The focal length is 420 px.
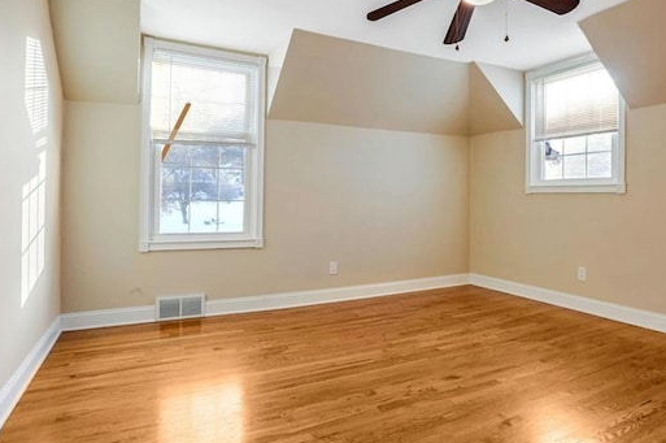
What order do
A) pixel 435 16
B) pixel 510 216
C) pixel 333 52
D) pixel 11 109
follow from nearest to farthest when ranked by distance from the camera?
1. pixel 11 109
2. pixel 435 16
3. pixel 333 52
4. pixel 510 216

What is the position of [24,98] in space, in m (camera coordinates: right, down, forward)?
(-1.66, -0.67, 2.35)

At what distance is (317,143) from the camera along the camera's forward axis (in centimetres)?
429

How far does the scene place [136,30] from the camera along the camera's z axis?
10.2 feet

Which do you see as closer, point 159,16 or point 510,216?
point 159,16

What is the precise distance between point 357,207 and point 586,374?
2.65 metres

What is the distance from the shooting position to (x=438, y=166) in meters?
4.98

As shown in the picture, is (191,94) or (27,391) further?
(191,94)

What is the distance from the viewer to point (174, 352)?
9.80ft

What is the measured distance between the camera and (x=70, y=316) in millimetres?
3509

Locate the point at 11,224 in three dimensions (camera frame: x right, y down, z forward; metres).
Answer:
(-1.59, 0.01, 2.19)

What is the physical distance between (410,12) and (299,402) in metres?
2.69

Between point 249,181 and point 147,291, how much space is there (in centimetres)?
132

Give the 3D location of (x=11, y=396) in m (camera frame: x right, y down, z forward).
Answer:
(-1.60, 0.87, 2.23)

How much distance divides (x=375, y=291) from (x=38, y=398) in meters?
3.05

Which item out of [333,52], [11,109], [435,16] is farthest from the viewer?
[333,52]

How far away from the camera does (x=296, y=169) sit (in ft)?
13.8

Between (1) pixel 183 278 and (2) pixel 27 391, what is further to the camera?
(1) pixel 183 278

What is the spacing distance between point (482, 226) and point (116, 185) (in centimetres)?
394

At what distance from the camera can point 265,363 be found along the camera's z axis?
2773 millimetres

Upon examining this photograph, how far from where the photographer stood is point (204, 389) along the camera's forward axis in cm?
241

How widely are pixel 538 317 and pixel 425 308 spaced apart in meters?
1.02

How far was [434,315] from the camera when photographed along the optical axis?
12.6 ft
